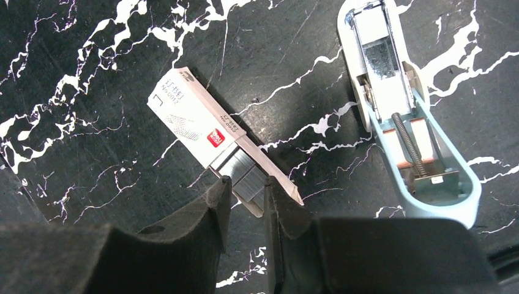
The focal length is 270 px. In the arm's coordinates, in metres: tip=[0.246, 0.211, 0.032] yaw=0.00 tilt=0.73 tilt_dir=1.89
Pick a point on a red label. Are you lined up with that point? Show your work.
Red label: at (215, 137)
Spot straight below the gripper: (249, 178)
Gap right in the image ≈ -0.017 m
Gap up in the image ≈ 0.024 m
Image right, in the arm's axes = (cos(yaw), sin(yaw)) = (cos(0.00), sin(0.00)) = (1.000, 0.000)
Image up, in the arm's axes = (-sin(yaw), cos(yaw)) = (0.000, 1.000)
Move = gap right × image right + gap up × image up = -0.017 × (1.000, 0.000) + 0.024 × (0.000, 1.000) = (-0.017, 0.024) m
Goal = tip + move = (0.246, 0.211) + (-0.017, 0.024) = (0.229, 0.235) m
Length of the move = √((-0.017)² + 0.024²) = 0.029 m
Lined up (within 0.02 m)? 0.029 ≥ 0.02, so no
